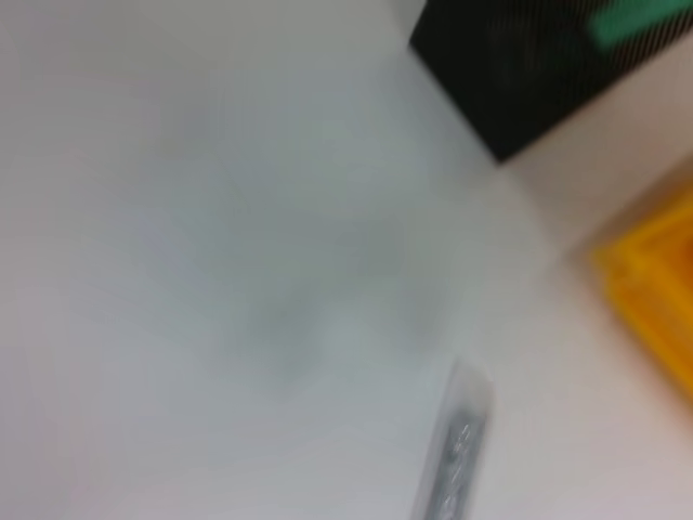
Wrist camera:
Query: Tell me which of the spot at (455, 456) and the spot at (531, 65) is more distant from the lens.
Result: The spot at (455, 456)
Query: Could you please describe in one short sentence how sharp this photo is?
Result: The photo is blurry and out of focus.
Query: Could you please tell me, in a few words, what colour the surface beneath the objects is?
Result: White or pale grey
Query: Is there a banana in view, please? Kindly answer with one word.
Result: No
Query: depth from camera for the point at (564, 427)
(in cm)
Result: 28.5 centimeters
